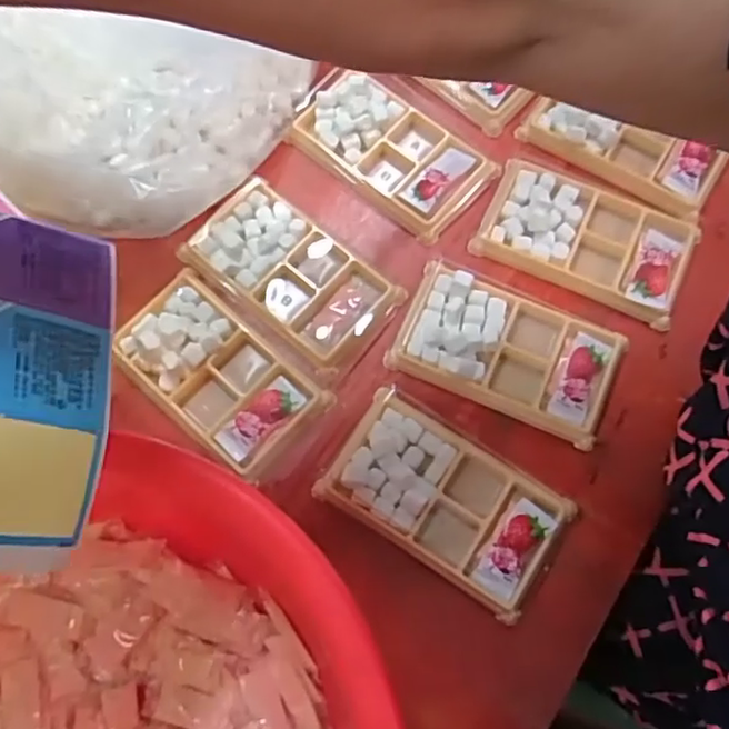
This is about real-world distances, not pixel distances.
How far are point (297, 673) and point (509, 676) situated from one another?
0.390 feet

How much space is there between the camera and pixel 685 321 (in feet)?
1.488

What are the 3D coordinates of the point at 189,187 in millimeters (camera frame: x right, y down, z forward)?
(-116, -117, 462)

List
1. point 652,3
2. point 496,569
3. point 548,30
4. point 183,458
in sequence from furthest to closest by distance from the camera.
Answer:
1. point 496,569
2. point 183,458
3. point 548,30
4. point 652,3

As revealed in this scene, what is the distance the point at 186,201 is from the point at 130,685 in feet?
0.967

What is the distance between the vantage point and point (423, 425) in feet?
1.407

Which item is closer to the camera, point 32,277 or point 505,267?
point 32,277

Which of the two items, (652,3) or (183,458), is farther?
(183,458)

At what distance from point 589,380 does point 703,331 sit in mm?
84

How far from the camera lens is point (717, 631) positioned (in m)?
0.309

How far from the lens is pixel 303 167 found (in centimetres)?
49.4

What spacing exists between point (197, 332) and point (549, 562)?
25.6 cm

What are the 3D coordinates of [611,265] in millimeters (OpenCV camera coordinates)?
(167, -67, 472)

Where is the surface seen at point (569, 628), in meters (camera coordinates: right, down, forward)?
(0.117, 0.151, 0.399)

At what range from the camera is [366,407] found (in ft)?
1.452

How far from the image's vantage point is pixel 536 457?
0.431 m

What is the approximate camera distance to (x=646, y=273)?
0.452 meters

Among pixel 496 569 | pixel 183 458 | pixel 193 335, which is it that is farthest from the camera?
pixel 193 335

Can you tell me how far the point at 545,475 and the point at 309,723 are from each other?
0.195 metres

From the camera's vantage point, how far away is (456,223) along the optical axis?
0.479m

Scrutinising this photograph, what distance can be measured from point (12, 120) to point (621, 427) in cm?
42.0

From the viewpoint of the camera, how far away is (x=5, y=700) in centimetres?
36.9
